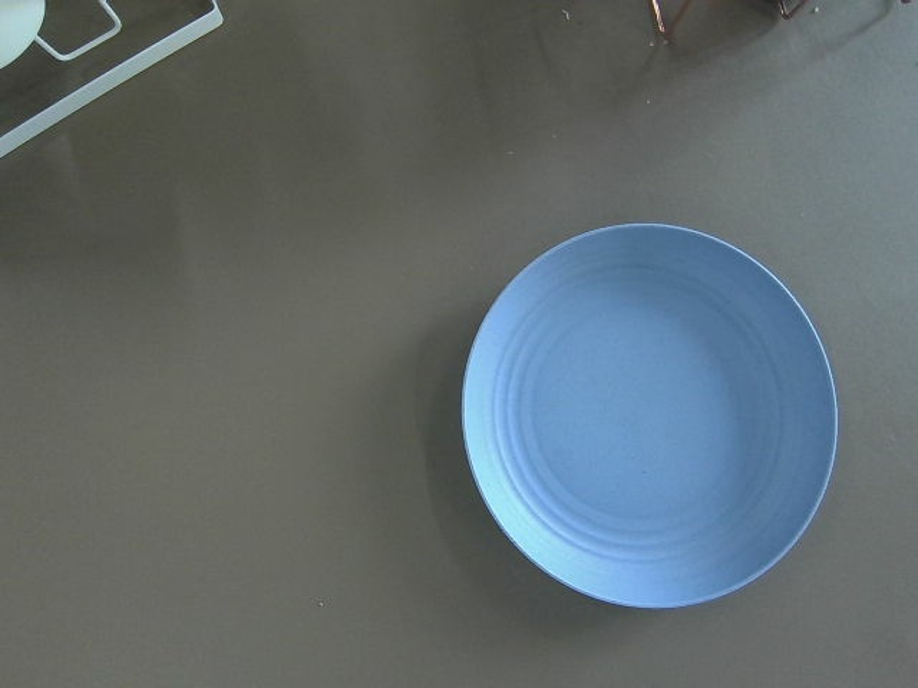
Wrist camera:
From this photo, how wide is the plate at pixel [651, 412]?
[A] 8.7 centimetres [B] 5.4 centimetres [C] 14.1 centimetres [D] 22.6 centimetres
D
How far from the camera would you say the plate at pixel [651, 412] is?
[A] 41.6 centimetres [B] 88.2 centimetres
A
